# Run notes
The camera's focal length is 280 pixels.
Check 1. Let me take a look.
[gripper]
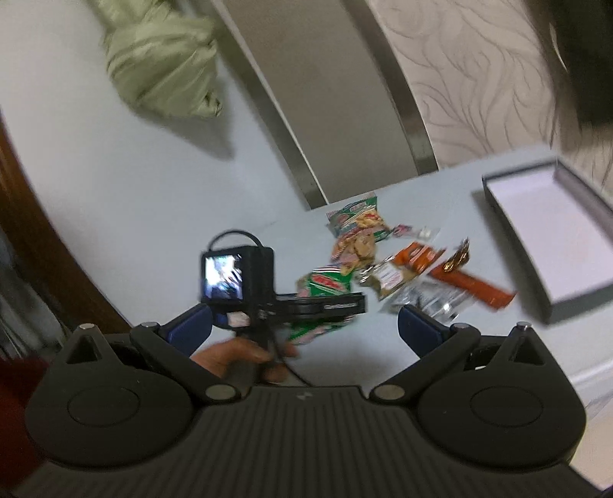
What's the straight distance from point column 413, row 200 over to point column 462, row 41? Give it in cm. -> 44.3
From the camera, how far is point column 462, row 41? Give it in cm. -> 48.9
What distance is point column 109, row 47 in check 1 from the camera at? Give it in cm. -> 41.6
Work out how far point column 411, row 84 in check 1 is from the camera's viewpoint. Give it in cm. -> 55.5
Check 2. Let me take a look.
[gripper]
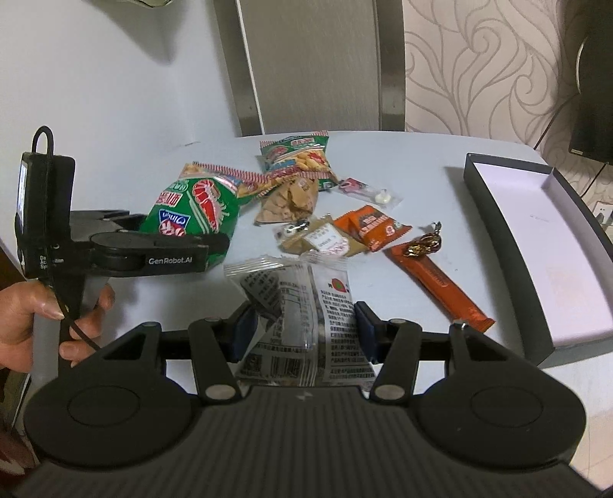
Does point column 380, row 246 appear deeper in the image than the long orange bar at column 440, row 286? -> Yes.
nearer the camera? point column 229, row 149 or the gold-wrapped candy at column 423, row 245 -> gold-wrapped candy at column 423, row 245
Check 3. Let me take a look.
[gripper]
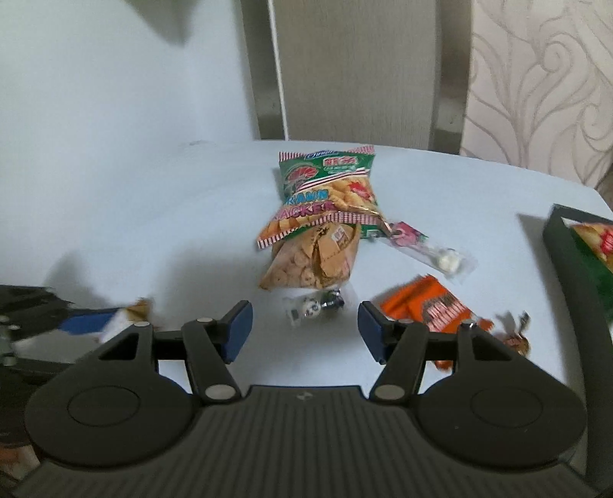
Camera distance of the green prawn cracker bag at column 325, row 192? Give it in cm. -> 22.0
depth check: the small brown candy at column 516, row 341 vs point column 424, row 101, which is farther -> point column 424, row 101
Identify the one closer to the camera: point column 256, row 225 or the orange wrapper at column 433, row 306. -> orange wrapper at column 433, row 306
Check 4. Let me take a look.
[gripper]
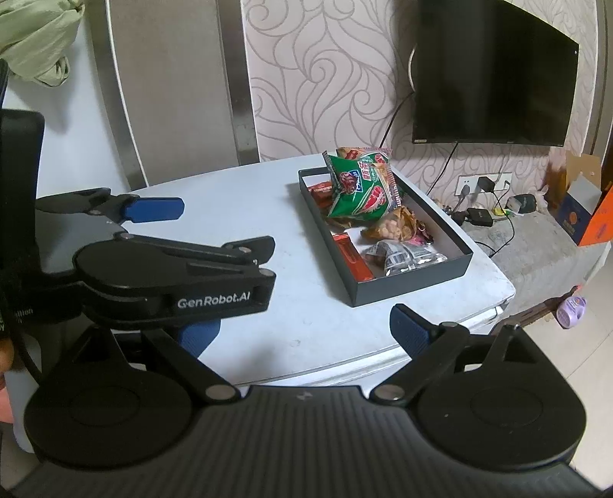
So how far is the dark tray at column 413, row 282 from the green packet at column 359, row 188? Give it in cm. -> 14.4
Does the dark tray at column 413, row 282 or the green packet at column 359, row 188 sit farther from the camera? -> green packet
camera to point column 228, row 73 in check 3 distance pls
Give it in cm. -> 50.0
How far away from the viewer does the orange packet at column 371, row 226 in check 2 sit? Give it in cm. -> 26.9
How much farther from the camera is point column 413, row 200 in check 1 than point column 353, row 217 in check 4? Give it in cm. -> 12.5
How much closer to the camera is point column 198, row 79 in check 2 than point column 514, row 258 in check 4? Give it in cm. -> 24.6
